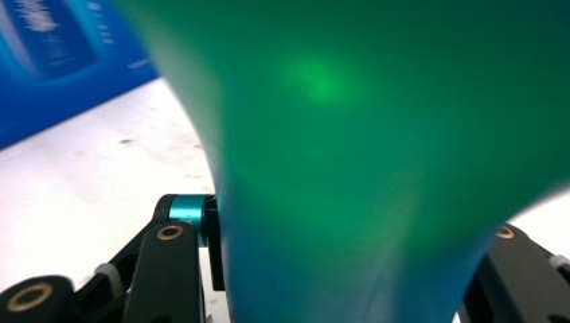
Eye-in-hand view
> What's the camera depth reading for the point at 200,201? Use millimeters. Leave out the unit.
93
> What's the camera depth reading for the point at 16,170? Use millimeters. Leave out the unit.
260
> What's the camera depth reading for the point at 218,303? Use millimeters. Leave out the unit.
174
